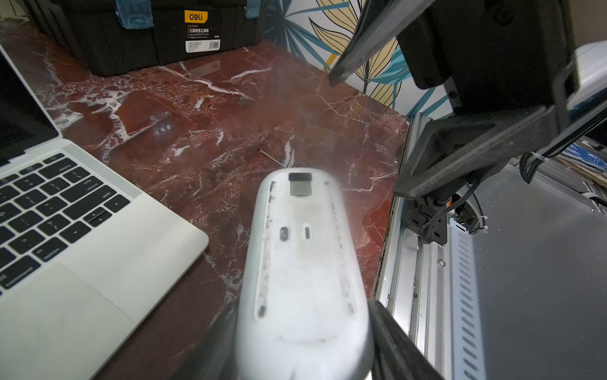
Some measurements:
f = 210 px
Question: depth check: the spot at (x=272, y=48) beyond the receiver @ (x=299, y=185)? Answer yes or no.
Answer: Yes

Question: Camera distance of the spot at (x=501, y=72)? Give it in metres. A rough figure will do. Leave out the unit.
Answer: 0.11

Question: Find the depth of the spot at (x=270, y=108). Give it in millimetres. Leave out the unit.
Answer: 420

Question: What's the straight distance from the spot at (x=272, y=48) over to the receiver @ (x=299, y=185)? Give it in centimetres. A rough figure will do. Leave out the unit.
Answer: 59

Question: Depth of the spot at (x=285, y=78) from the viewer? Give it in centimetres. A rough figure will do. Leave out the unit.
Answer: 51

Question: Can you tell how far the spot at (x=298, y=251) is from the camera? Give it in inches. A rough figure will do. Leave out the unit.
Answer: 4

